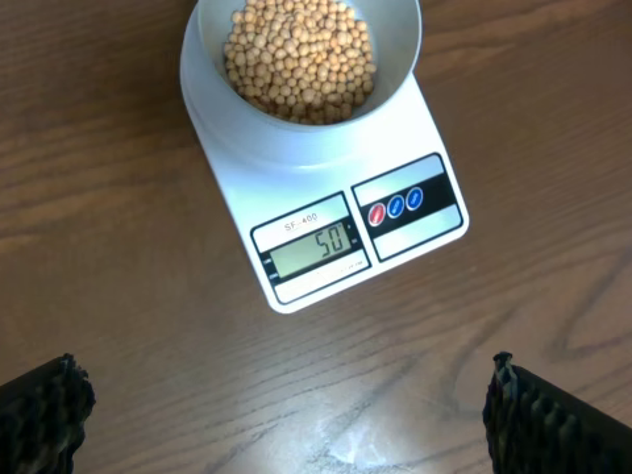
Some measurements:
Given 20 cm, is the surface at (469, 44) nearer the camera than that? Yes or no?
no
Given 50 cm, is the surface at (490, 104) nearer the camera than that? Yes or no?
yes
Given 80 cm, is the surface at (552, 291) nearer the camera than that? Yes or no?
yes
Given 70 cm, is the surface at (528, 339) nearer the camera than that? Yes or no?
yes
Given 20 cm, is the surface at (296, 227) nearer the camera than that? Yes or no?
no
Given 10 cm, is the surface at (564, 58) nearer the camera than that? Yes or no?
no
